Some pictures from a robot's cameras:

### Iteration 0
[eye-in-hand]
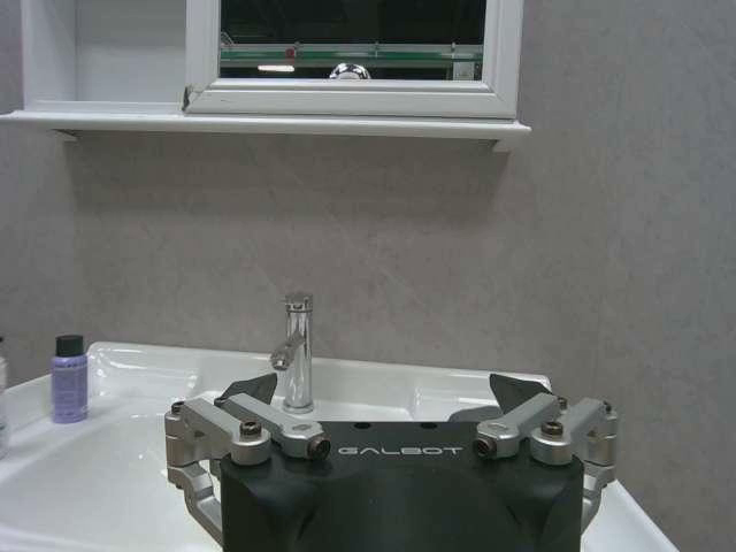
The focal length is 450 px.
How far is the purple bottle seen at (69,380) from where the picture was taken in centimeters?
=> 63.2 cm
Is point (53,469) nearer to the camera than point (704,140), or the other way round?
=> point (53,469)
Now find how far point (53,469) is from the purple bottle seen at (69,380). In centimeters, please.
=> 12.9 cm
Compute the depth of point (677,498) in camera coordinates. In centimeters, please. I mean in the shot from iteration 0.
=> 75.0 cm

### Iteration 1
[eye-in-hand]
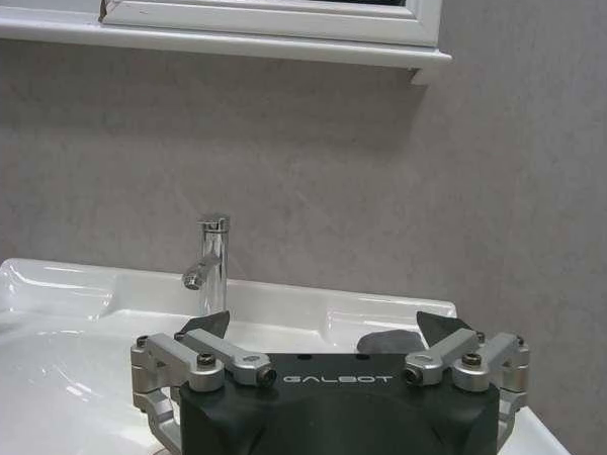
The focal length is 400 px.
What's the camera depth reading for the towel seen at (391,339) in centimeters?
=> 57.5 cm

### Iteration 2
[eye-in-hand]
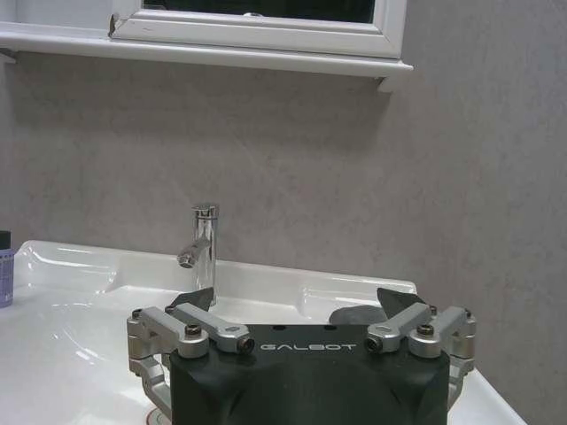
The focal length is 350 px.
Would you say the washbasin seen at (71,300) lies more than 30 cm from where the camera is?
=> yes
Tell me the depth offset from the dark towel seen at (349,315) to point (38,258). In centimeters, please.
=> 12.2 cm

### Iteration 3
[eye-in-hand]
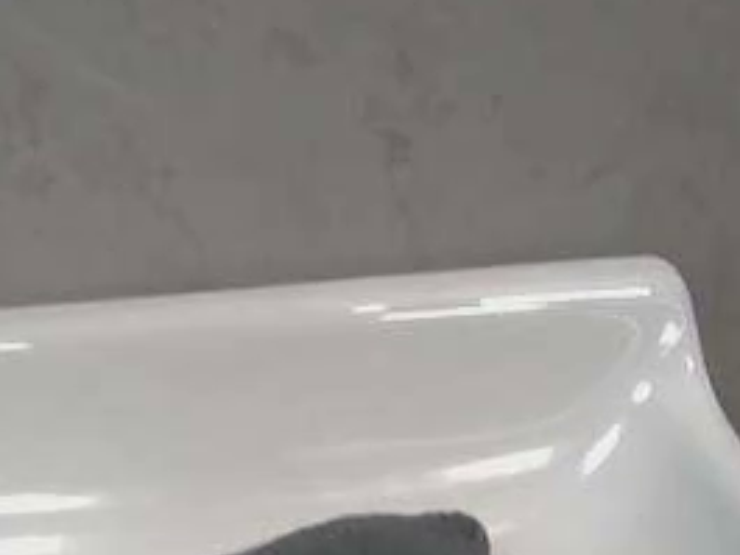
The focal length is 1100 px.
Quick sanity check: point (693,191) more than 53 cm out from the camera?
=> no
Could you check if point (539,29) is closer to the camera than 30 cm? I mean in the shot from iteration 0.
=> no
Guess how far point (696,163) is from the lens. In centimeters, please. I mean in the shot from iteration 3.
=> 33.0 cm
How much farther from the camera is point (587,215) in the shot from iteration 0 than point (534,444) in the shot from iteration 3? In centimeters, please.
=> 42.0 cm
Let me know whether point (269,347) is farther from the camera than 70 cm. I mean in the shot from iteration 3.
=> no
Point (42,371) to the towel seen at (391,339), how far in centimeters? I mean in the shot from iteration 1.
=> 50.1 cm
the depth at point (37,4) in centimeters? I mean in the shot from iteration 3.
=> 29.4 cm
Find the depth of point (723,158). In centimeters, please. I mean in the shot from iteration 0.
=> 69.3 cm
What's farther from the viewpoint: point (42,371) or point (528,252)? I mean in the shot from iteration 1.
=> point (528,252)
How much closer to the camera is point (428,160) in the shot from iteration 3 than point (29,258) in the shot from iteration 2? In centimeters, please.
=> 37.5 cm
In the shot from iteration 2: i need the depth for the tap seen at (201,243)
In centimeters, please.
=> 59.6 cm
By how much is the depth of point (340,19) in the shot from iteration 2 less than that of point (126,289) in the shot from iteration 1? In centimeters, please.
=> 10.3 cm
